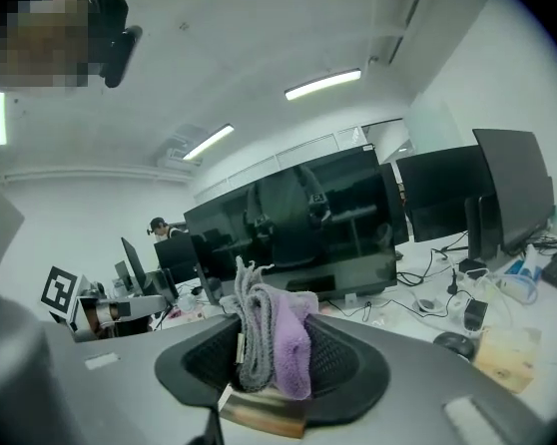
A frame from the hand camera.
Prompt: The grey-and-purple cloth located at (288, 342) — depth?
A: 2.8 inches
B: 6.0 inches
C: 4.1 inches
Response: A

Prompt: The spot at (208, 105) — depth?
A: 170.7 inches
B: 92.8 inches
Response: B

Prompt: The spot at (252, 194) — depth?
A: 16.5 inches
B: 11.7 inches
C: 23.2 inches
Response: A

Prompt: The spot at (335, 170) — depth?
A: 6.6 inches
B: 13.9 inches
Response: B

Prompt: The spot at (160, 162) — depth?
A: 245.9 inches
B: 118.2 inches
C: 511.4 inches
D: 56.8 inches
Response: B

